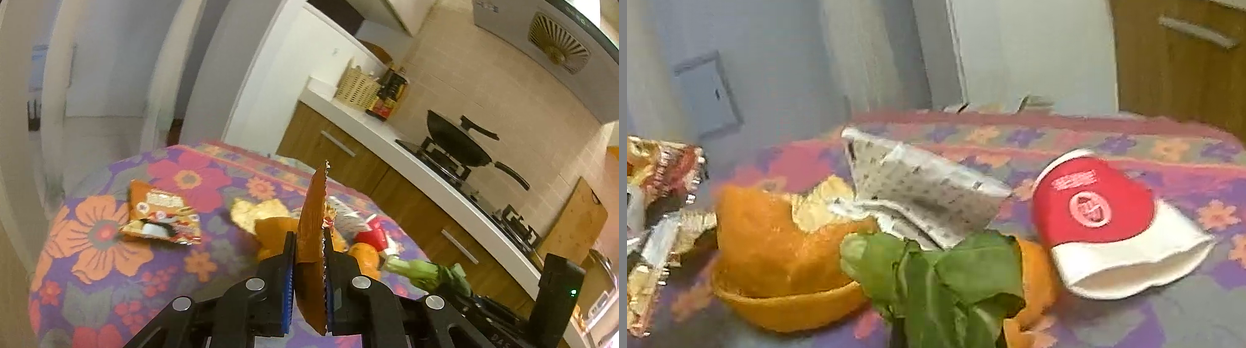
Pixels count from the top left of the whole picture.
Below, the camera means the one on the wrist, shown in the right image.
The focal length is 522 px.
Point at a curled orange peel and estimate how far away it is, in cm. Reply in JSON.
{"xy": [784, 256], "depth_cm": 23.4}
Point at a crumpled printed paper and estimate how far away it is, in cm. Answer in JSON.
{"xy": [927, 189], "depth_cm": 26.8}
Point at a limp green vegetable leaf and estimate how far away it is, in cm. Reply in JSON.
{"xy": [949, 307], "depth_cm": 10.5}
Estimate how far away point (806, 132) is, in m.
2.25
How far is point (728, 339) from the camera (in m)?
0.28
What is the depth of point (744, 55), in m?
2.01
